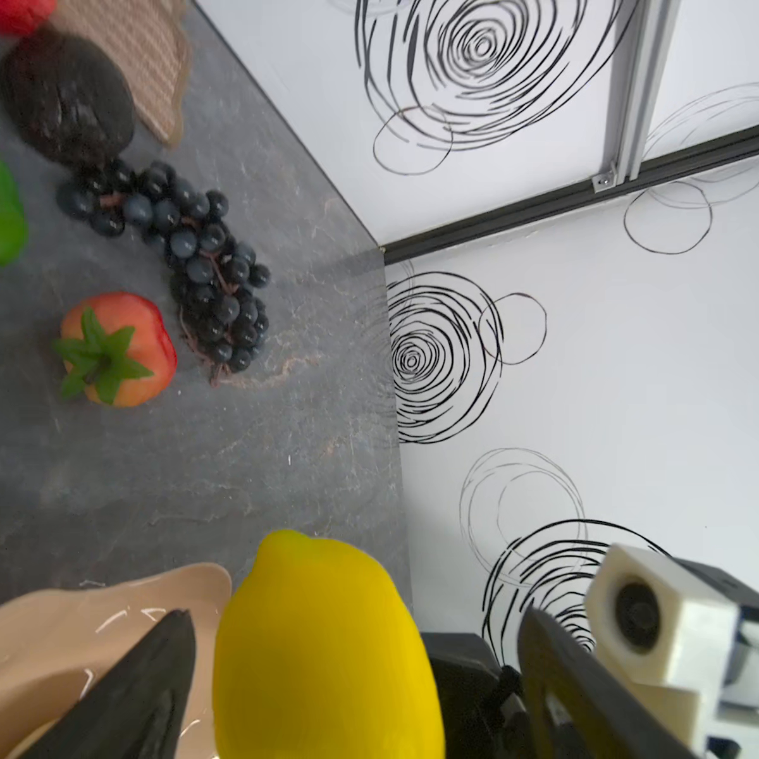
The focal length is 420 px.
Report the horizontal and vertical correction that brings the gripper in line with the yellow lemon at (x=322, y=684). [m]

0.008 metres to the left and 0.018 metres down in the gripper's frame.

